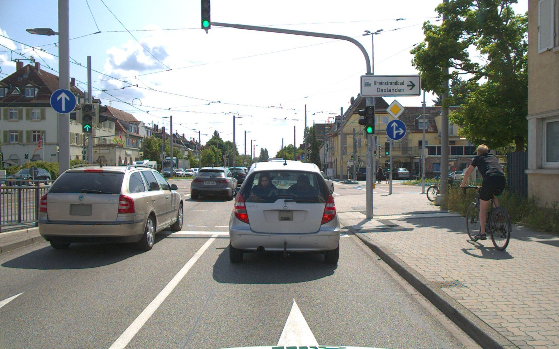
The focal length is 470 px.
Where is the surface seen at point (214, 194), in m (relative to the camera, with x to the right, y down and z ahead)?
(-3.08, 0.94, 20.75)

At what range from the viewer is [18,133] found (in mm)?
65679

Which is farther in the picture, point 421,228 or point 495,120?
point 495,120

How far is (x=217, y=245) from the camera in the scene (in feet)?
29.9

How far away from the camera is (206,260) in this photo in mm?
7652

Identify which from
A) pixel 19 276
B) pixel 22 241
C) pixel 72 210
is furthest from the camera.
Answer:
pixel 22 241

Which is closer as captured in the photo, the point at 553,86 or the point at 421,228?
the point at 421,228

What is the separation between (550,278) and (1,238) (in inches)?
349

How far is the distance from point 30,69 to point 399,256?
247ft

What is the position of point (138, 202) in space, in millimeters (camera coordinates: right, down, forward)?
(-2398, 489, 7733)

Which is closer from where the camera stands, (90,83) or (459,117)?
(90,83)

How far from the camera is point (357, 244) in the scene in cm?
933

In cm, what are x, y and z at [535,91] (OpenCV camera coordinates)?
(679, -206, 1269)

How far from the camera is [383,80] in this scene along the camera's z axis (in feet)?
45.9

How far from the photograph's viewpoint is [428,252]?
25.1 feet

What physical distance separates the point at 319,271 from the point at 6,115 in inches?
2814

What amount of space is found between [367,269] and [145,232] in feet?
12.6

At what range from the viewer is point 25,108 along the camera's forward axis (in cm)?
6570

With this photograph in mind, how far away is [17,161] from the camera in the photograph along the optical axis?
65846mm

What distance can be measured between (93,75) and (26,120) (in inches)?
2461

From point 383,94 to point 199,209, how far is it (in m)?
7.40

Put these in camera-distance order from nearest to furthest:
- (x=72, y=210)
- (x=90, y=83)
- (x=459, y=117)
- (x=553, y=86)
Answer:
(x=72, y=210) < (x=553, y=86) < (x=90, y=83) < (x=459, y=117)

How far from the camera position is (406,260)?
7.19 metres
